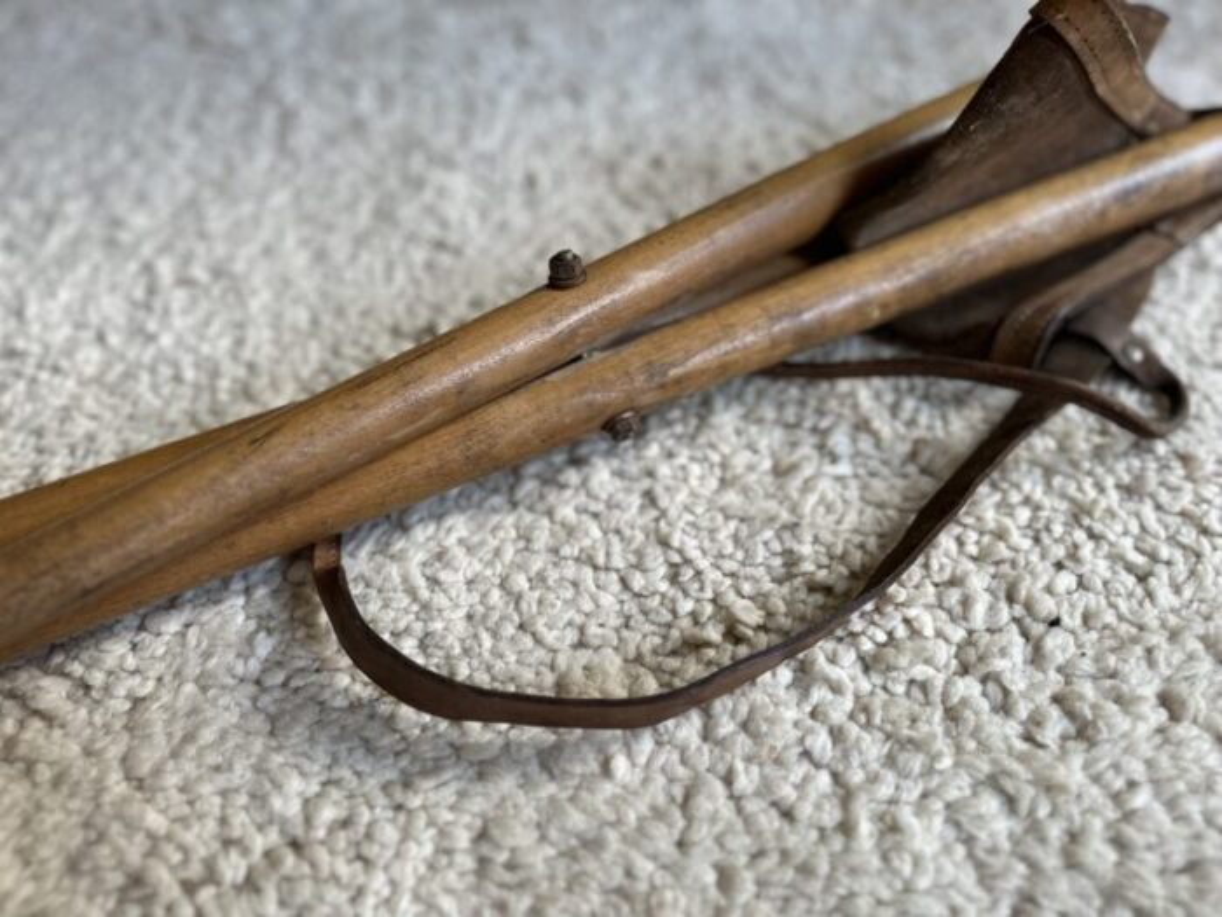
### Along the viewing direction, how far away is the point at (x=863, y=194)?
Around 81 centimeters.

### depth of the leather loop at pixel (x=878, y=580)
Its depth is about 73 centimeters.

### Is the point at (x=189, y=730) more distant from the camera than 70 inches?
No

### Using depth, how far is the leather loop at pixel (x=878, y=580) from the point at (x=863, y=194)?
I'd say 15 centimeters.

